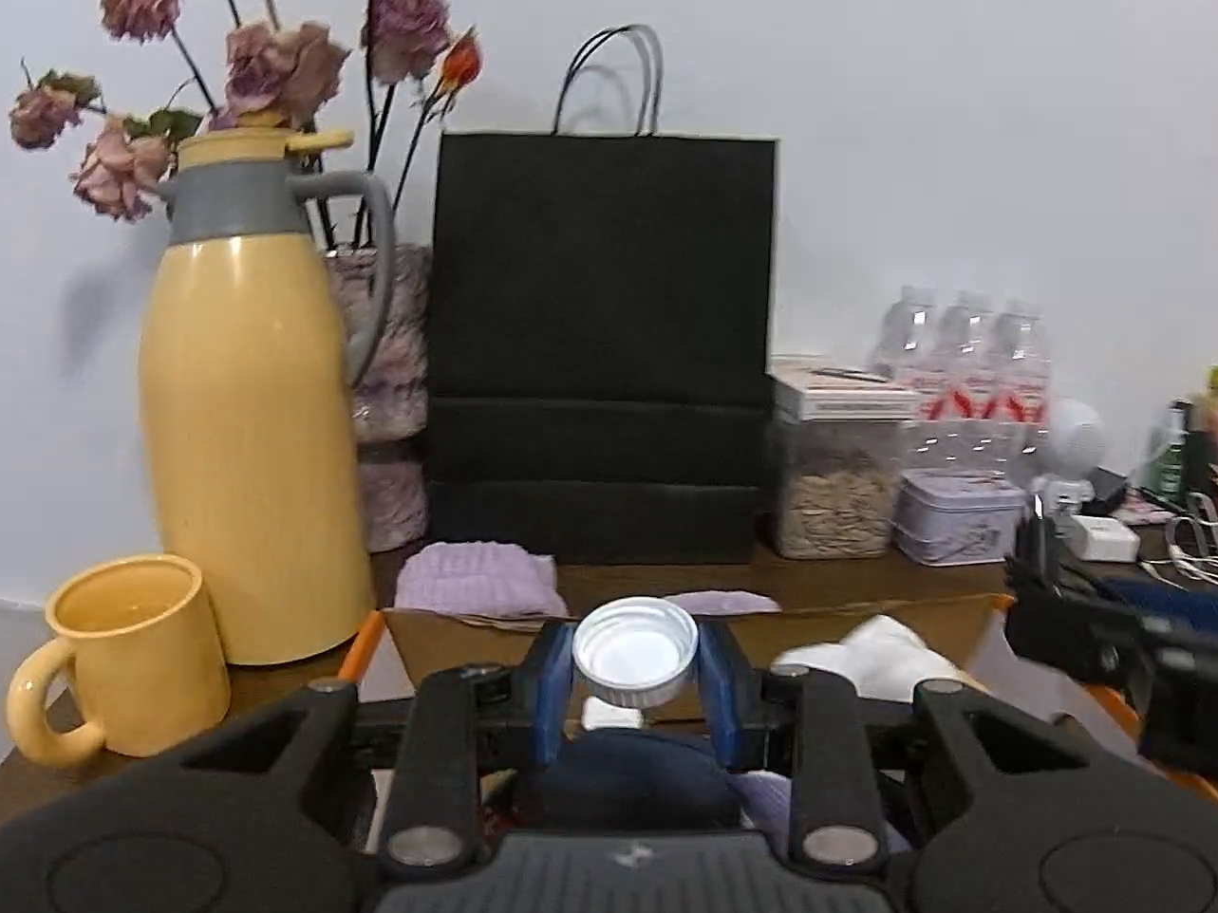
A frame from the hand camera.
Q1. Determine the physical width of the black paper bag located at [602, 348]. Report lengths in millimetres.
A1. To fit around the black paper bag located at [602, 348], the fingers should spread 254 millimetres.

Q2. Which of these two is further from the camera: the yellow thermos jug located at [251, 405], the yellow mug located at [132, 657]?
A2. As for the yellow thermos jug located at [251, 405] and the yellow mug located at [132, 657], the farther away is the yellow thermos jug.

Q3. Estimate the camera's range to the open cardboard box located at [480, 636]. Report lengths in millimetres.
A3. The range from the camera to the open cardboard box located at [480, 636] is 326 millimetres.

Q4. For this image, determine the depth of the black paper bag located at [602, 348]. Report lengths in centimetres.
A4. Measured from the camera, the black paper bag located at [602, 348] is 51.3 centimetres away.

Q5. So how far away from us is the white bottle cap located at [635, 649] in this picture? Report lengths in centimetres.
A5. The distance between the lens and the white bottle cap located at [635, 649] is 14.2 centimetres.

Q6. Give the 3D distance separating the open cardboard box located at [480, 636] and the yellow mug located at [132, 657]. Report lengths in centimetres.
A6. Measured in 3D, the distance from the open cardboard box located at [480, 636] to the yellow mug located at [132, 657] is 17.9 centimetres.

